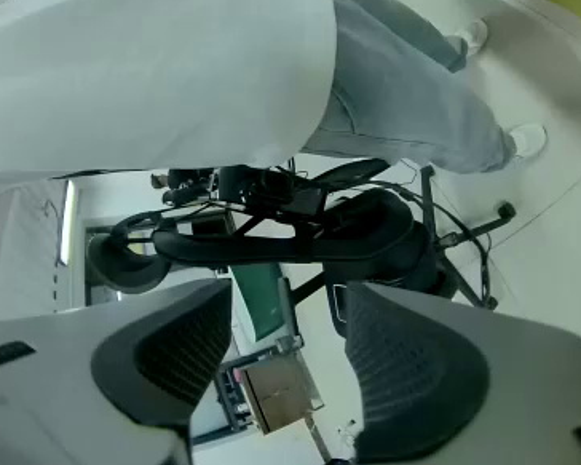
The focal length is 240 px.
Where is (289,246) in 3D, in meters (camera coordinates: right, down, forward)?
(-0.002, 0.027, 0.460)

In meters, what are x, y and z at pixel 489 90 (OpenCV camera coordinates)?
(0.740, -0.467, 0.629)

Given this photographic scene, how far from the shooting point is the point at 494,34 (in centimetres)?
51.9

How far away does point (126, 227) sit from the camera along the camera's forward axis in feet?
1.619

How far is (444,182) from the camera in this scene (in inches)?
36.19

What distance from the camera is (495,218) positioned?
2.531 feet

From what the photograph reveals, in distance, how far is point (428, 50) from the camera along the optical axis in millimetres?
509

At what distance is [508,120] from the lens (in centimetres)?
61.7

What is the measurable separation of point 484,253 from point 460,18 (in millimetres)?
949

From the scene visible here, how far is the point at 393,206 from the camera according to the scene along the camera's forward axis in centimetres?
59.1

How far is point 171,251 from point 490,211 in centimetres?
104.2

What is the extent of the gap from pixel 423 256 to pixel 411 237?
6.3cm

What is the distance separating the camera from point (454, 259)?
987 millimetres

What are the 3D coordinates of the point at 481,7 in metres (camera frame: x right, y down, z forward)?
(0.738, -0.774, 0.501)

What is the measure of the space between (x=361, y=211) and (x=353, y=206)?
0.96 inches

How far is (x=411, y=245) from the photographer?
583 mm
